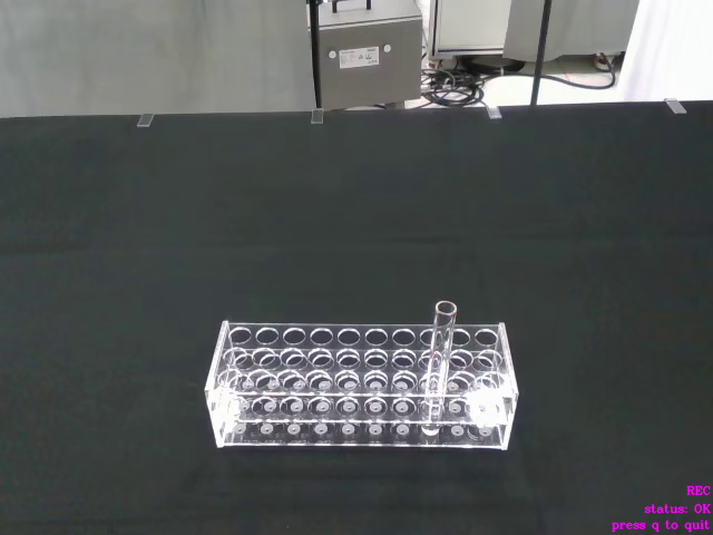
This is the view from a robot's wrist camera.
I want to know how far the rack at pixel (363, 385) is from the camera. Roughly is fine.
~56 centimetres
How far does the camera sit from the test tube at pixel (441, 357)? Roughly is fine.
~54 centimetres
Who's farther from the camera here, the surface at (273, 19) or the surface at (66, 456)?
the surface at (273, 19)
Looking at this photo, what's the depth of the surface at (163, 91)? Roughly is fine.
~175 centimetres
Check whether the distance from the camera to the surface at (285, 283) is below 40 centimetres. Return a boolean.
false
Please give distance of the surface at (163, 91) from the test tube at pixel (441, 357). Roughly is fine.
~144 centimetres
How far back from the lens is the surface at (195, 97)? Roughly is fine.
~179 centimetres
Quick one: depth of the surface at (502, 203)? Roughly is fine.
~87 centimetres
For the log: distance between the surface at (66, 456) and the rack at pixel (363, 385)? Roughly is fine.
~26 centimetres
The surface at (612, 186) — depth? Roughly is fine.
~90 centimetres
